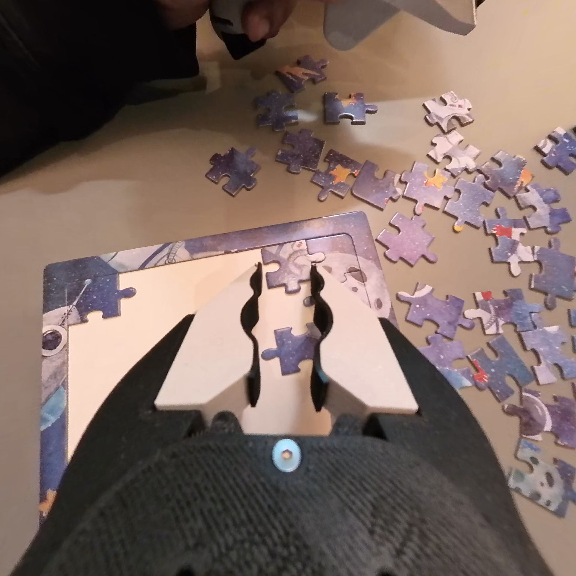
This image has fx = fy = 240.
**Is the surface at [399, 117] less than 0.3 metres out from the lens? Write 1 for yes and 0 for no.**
1

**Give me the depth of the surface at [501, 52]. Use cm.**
20.2

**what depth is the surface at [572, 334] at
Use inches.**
6.1

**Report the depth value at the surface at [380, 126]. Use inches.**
7.3

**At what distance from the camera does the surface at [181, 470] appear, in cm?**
4.7

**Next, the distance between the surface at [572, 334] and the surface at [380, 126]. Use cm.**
19.2

